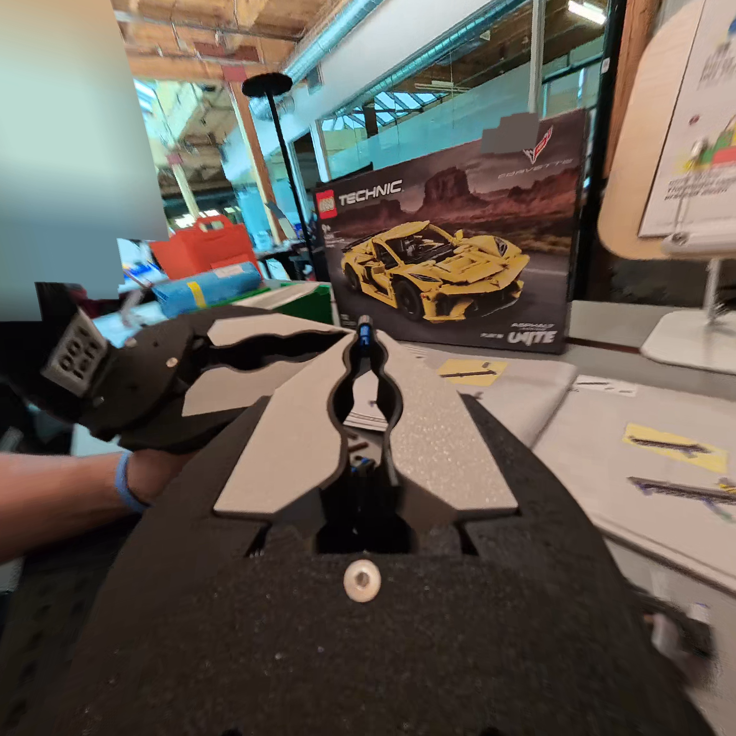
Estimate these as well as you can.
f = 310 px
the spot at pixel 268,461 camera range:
0.074 m
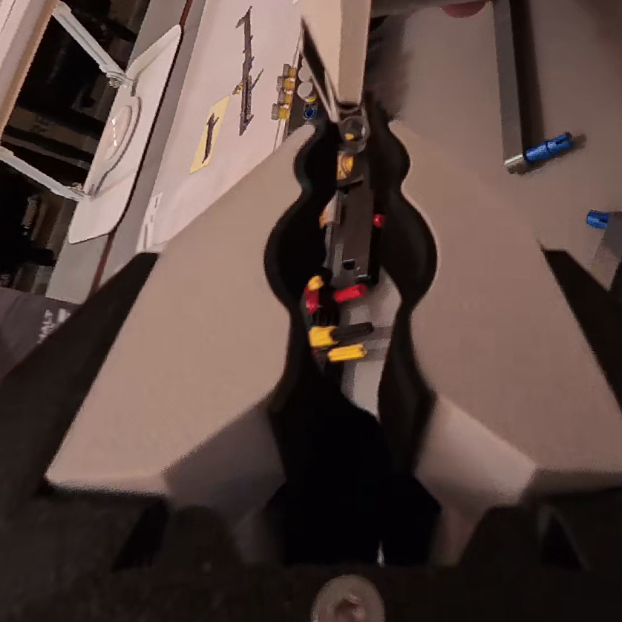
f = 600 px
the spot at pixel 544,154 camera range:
0.182 m
